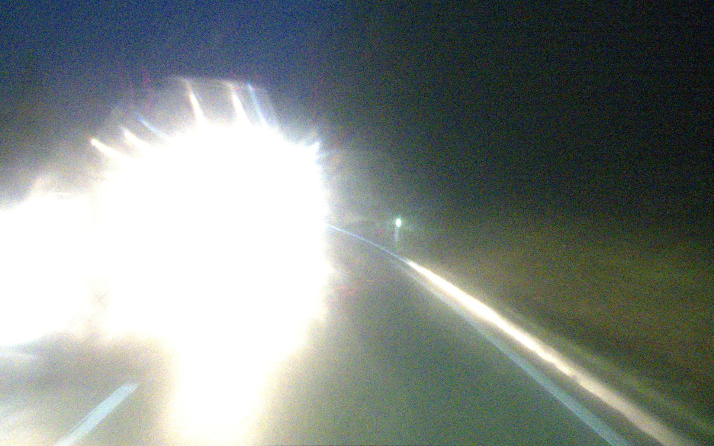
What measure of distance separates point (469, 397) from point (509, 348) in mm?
3712

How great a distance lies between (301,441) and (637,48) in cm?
2320

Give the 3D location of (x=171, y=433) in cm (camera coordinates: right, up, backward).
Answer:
(-122, -142, -847)

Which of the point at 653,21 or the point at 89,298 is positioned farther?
the point at 653,21

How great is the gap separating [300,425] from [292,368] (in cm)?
289

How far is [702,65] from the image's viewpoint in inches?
969

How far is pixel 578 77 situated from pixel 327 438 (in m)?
28.4

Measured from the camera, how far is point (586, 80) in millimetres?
35639

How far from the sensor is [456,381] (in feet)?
36.1

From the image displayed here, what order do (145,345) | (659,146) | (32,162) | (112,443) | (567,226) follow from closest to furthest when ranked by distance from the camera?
(112,443) → (32,162) → (145,345) → (567,226) → (659,146)

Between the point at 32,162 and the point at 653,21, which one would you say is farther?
the point at 653,21

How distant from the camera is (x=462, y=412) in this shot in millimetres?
9379

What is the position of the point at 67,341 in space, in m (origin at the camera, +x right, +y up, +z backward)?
(-2.69, -1.14, -11.97)

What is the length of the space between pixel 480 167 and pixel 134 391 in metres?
41.2

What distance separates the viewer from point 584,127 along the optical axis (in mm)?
35896

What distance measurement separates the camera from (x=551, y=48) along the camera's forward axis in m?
36.1

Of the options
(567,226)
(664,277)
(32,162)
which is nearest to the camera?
(32,162)

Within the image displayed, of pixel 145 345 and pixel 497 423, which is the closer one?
pixel 497 423

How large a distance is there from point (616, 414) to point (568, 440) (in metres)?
1.29

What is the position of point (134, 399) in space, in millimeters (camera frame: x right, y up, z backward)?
(-1680, -1369, -9703)

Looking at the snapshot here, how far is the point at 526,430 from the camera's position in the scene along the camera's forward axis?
8.68 meters

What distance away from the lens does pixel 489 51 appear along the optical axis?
45.7 metres

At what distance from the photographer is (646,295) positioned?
1703 centimetres
